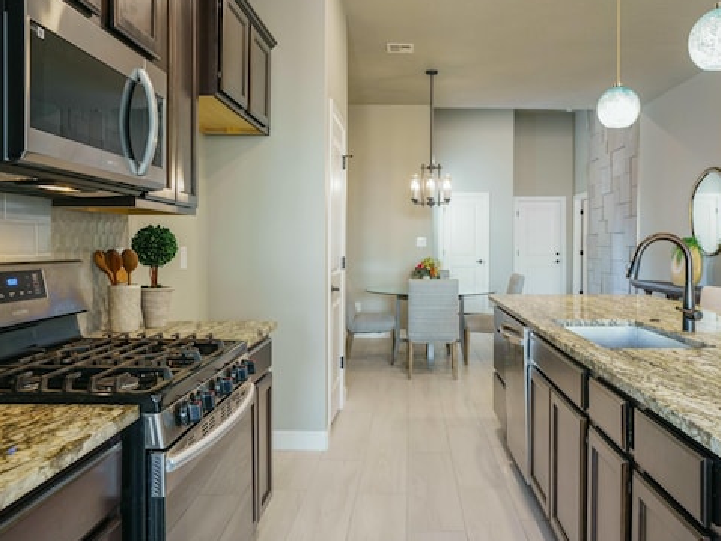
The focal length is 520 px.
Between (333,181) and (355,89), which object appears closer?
(333,181)

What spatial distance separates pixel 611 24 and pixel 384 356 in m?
3.71

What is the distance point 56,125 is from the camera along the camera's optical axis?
1.23 metres

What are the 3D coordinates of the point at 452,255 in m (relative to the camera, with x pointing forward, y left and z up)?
(7.40, -1.33, 0.22)

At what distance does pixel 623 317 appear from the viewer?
227 centimetres

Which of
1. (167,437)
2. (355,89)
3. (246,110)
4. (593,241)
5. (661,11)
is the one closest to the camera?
(167,437)

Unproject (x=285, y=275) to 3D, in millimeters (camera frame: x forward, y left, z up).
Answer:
(3083, 432, -24)

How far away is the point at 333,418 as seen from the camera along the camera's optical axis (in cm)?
352

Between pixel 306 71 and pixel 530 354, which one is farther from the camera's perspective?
pixel 306 71

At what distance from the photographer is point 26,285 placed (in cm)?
162

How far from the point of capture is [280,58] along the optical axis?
3056 mm

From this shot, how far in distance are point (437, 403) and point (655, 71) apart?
13.1ft

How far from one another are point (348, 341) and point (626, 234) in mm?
3984

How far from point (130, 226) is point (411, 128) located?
187 inches

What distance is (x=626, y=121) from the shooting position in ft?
9.38

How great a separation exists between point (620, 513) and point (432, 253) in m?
5.30

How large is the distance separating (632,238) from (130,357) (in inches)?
253

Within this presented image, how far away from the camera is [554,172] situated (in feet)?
26.4

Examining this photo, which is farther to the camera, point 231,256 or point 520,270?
point 520,270

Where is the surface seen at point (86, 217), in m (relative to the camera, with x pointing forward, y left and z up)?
(1.99, 1.00, 0.20)

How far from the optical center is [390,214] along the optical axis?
6.56 metres

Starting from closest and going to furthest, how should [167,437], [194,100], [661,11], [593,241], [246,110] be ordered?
[167,437] < [194,100] < [246,110] < [661,11] < [593,241]

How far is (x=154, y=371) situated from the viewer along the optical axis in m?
1.37
